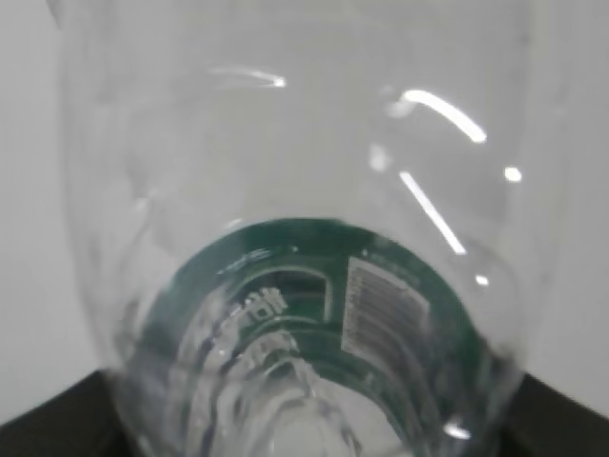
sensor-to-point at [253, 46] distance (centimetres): 36.6
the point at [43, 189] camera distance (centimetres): 31.9
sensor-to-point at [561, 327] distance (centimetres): 34.0
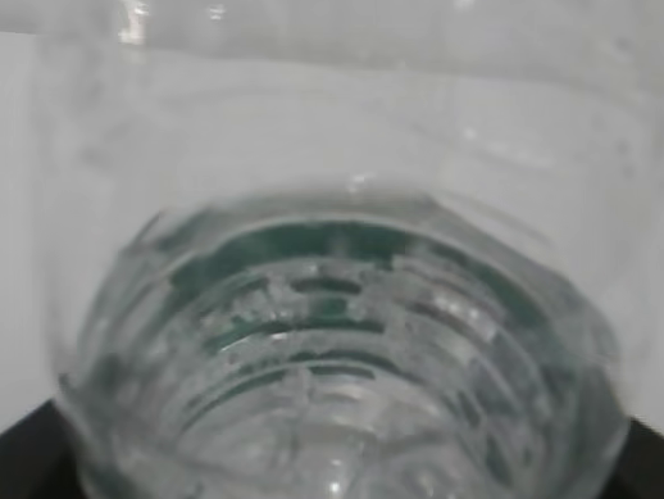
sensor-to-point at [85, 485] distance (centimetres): 8.7
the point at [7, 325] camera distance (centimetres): 19.6
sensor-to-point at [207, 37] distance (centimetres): 38.2
